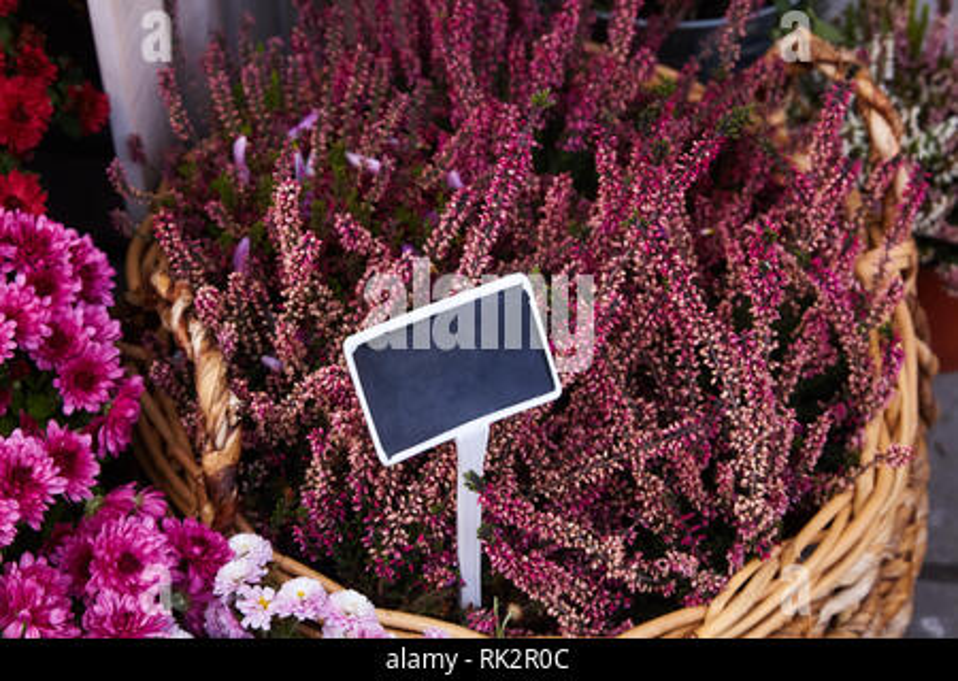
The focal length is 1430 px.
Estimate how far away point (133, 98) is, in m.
0.945
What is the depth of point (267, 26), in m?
1.091
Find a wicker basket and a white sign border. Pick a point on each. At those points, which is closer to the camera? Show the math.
Wicker basket: at (758, 596), depth ≈ 75.7 cm
White sign border: at (433, 313), depth ≈ 62.8 cm
Depths: 62.8 < 75.7
Closer: white sign border
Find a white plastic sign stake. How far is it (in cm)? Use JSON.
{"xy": [454, 386], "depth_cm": 64.5}
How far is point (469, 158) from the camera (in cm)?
84.2
